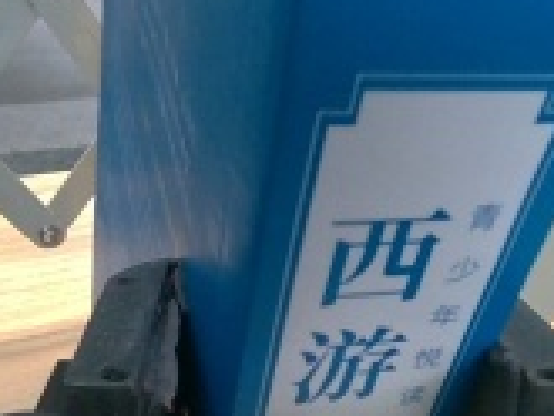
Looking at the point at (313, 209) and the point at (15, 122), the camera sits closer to the point at (313, 209).
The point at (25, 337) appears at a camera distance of 295 millimeters.
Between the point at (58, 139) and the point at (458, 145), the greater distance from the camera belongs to the point at (58, 139).
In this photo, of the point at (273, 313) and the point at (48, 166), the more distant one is the point at (48, 166).
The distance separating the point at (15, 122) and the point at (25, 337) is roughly 1402 millimeters.
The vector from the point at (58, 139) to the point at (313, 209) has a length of 1583 millimeters.
